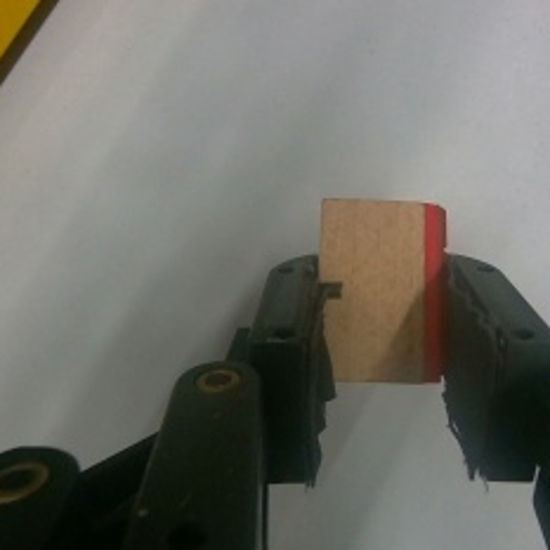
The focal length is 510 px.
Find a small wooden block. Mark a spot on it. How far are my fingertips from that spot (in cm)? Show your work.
Where the fingertips would meet: at (376, 317), depth ≈ 11.4 cm
Small wooden block: at (383, 234), depth ≈ 8.7 cm
Forward = object depth − fingertip depth = 8.7 − 11.4 = -2.7 cm
Right of the fingertips ≈ -0.1 cm
Down from the fingertips ≈ -1.6 cm
Straight-line distance = √(forward² + right² + down²) = √((-2.7)² + (-0.1)² + (-1.6)²) = 3.1 cm
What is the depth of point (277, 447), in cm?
7.7
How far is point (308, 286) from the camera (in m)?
0.087
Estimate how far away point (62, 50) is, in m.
0.166
